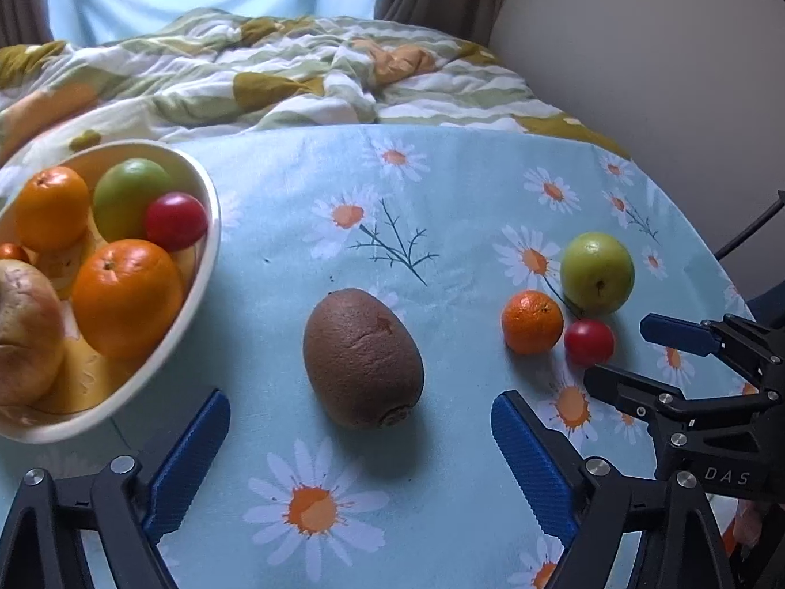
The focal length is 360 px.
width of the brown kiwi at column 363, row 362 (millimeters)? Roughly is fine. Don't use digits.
Forty-six millimetres
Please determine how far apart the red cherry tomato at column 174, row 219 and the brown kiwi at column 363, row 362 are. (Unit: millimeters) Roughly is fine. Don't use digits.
One hundred nine millimetres
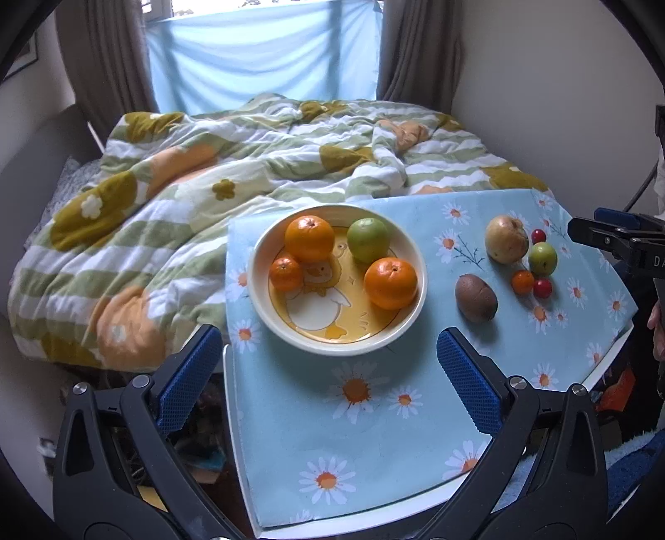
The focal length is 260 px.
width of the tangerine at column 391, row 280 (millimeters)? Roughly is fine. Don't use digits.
Fifty-five millimetres
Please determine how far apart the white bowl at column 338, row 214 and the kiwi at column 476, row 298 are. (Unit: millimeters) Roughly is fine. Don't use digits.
Two hundred five millimetres
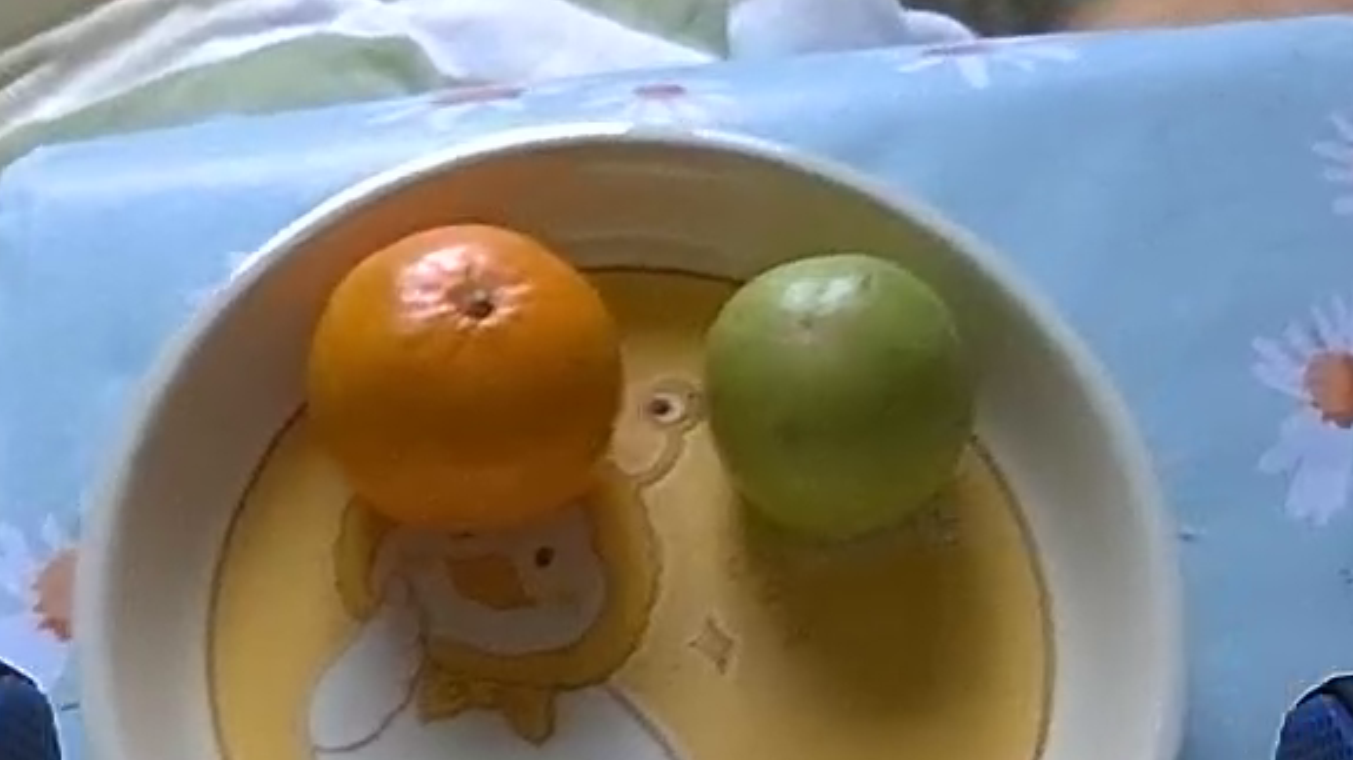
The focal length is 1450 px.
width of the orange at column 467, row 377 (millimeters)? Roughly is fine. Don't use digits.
Fifty-six millimetres
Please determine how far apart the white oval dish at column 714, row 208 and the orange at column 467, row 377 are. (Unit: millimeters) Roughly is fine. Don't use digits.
Seventy-eight millimetres
